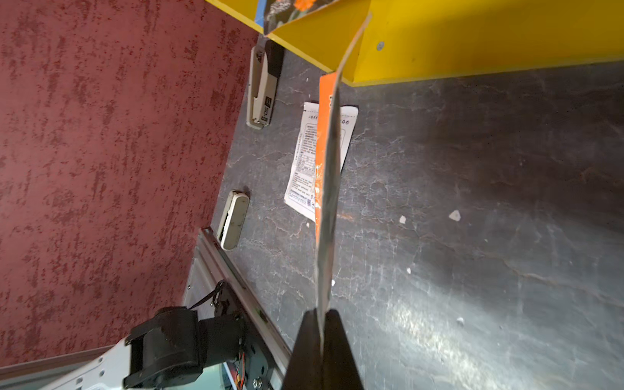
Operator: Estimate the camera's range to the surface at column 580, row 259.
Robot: 155 mm
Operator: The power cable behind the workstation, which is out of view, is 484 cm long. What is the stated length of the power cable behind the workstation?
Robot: 484 cm
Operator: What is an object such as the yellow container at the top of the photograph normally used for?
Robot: It is normally used for holding or storing items.
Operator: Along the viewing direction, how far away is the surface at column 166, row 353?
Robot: 346 mm
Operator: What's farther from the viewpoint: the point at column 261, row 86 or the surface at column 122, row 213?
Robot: The surface at column 122, row 213
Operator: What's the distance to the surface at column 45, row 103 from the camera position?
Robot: 454 mm
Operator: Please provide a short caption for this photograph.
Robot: Robot gripper at work over a grey surface
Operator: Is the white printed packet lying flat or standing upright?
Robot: The white printed packet is lying flat.
